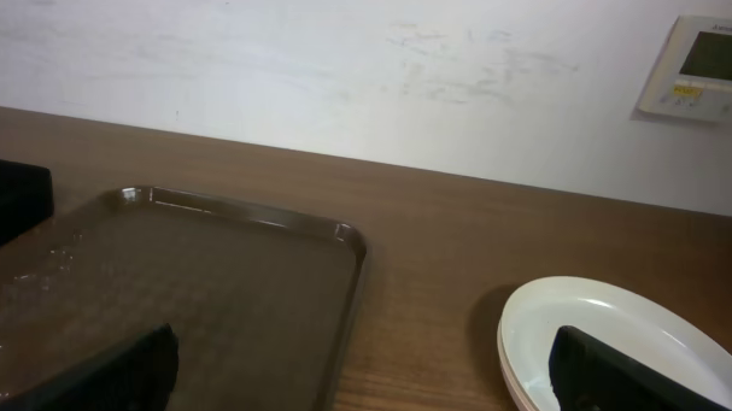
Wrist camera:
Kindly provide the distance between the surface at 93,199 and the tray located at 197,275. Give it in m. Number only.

0.167

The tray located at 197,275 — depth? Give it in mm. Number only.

352

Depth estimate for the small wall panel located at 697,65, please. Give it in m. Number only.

0.506

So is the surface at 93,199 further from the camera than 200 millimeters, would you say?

yes

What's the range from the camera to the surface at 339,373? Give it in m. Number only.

0.274

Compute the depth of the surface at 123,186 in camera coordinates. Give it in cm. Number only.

47.0

